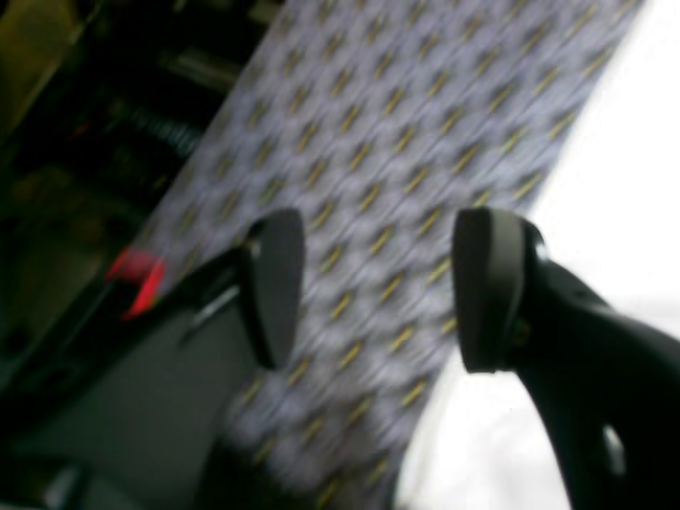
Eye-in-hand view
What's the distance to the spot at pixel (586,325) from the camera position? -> 6.3 cm
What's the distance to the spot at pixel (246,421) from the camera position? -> 20.8 cm
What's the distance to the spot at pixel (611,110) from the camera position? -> 19.4 cm
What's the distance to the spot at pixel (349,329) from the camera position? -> 20.6 cm
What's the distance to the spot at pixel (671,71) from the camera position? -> 18.9 cm
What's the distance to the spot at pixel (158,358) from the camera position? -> 6.8 cm
